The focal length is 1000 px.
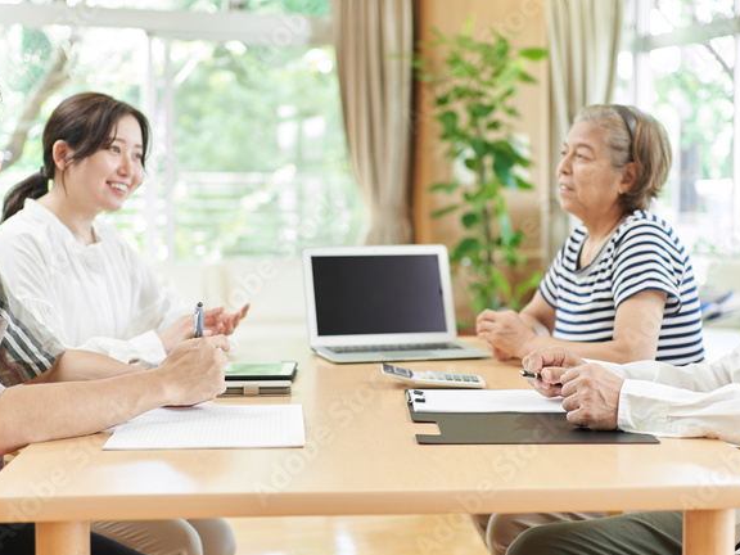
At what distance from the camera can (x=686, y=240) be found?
6.04 metres

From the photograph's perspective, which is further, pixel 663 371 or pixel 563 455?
pixel 663 371

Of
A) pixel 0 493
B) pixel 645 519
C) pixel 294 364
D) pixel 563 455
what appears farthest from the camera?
pixel 294 364

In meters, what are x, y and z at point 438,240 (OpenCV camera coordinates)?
(0.39, -0.21, 5.71)

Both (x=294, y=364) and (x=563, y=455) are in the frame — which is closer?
(x=563, y=455)

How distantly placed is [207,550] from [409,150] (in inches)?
155

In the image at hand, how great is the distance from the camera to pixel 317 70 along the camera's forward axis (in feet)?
19.1

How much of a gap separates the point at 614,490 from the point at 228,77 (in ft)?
15.9

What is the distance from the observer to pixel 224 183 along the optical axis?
18.7 ft

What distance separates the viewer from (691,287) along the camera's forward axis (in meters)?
2.27

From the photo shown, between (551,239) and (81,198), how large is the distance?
3.94 meters

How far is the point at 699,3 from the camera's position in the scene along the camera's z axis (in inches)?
232

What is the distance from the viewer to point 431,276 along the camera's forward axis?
8.35 feet

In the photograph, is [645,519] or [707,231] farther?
[707,231]

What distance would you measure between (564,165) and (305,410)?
108 cm

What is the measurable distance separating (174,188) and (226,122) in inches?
18.7

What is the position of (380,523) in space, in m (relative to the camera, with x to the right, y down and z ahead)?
(0.04, 0.86, 3.54)

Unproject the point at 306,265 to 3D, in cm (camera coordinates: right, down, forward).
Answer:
(-16, -3, 248)

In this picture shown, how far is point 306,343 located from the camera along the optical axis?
2.62 meters

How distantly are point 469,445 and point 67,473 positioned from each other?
529 millimetres

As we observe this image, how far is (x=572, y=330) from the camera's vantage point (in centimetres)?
236

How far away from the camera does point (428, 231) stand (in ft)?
18.8

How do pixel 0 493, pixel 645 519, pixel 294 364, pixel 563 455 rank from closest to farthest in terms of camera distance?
pixel 0 493
pixel 563 455
pixel 645 519
pixel 294 364
